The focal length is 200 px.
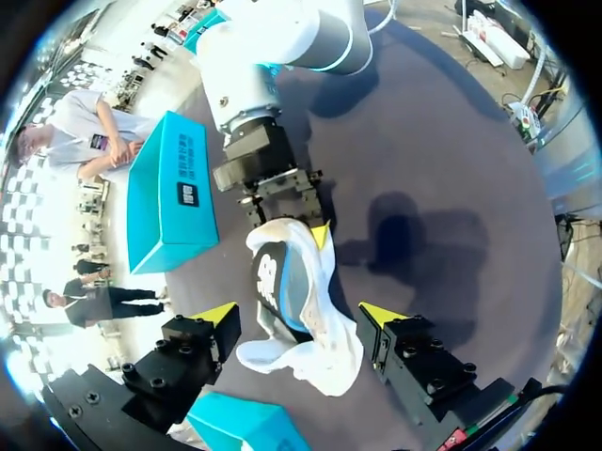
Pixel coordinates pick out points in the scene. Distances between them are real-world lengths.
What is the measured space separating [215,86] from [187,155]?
260 mm

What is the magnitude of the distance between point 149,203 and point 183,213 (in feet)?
1.119

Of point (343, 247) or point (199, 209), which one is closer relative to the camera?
point (343, 247)

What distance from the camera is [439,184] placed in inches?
9.09

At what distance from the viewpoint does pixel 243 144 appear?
0.726ft

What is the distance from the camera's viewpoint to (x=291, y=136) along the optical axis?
13.61 inches

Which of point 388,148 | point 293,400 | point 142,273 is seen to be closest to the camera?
point 388,148

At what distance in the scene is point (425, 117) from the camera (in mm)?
237

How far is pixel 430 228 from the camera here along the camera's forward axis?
0.236m

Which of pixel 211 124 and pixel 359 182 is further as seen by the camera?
pixel 211 124

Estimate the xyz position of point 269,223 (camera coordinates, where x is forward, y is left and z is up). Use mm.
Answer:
(237, 36, 8)

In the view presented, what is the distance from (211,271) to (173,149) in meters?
0.299

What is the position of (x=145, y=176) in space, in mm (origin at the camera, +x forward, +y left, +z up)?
(533, 551, 193)

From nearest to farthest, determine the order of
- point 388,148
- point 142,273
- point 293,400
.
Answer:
point 388,148 < point 293,400 < point 142,273

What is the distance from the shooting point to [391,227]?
26.2 cm

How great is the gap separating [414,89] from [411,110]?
0.175 ft

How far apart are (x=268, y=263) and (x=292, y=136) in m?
0.251

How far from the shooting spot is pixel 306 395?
301mm

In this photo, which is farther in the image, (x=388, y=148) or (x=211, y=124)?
(x=211, y=124)

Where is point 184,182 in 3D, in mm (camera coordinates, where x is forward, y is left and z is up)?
(373, 250, 103)

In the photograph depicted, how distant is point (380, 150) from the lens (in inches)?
10.75

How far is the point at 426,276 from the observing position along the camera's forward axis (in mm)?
235

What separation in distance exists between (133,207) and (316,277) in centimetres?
62.1
